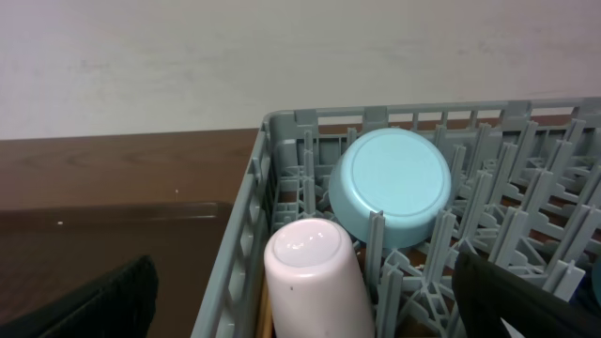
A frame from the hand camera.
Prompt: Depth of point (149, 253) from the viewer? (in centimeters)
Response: It's roughly 33.0 centimeters from the lens.

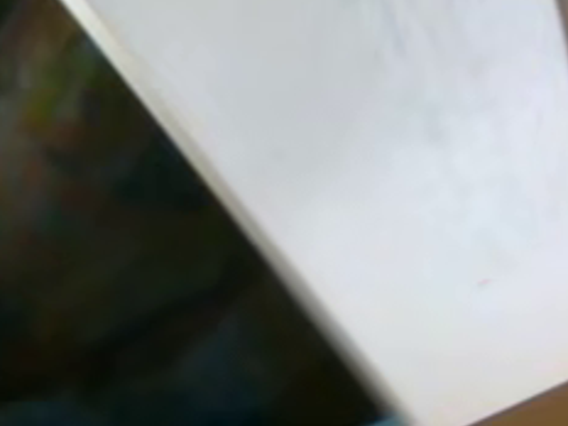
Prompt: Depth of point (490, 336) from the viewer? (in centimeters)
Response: It's roughly 114.9 centimeters from the lens.

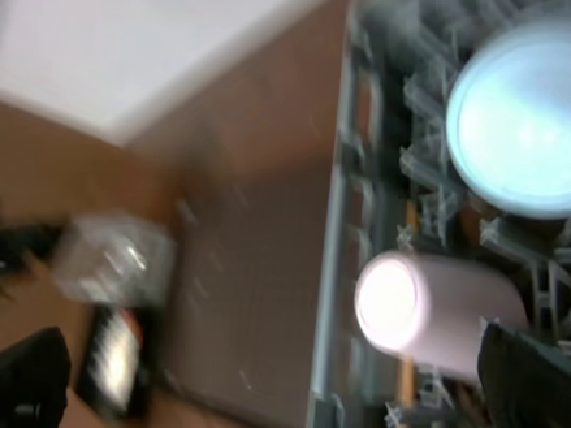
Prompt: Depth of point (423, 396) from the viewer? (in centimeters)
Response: It's roughly 31.2 centimeters from the lens.

